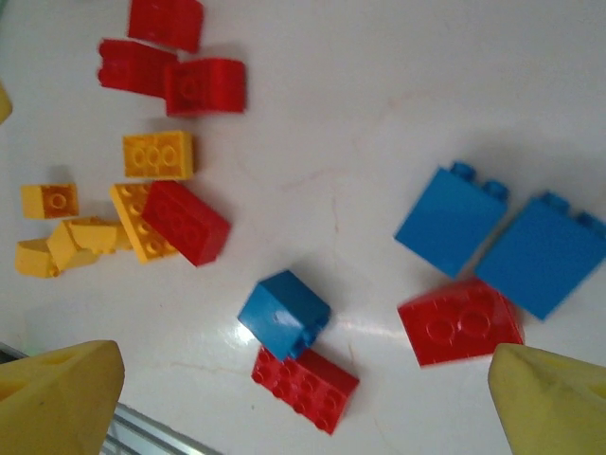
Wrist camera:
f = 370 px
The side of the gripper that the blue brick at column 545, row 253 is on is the right.
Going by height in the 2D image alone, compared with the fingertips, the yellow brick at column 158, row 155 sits higher.
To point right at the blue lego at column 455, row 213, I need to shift 0.06 m right and 0.01 m up.
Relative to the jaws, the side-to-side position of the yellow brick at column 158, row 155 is 0.10 m left.
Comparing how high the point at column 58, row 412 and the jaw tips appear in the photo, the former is lower.
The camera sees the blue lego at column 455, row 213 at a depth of 0.16 m.
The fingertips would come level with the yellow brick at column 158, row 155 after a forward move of 0.18 m.
